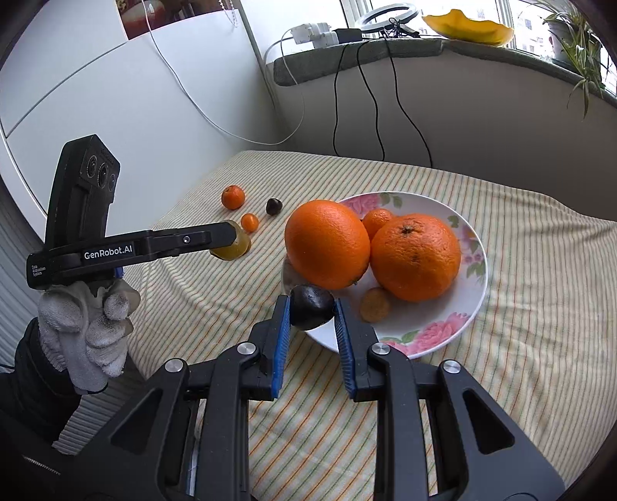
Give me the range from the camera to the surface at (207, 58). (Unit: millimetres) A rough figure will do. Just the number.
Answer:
391
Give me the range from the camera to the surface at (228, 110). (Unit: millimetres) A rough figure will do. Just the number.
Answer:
494
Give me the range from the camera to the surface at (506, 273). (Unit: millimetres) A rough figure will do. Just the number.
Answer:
169
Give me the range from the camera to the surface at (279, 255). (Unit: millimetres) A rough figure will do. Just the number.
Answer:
269
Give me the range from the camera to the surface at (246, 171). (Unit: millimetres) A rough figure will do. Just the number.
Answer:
453
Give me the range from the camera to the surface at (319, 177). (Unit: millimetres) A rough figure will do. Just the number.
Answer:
359
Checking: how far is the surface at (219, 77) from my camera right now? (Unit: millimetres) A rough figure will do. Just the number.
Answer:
439
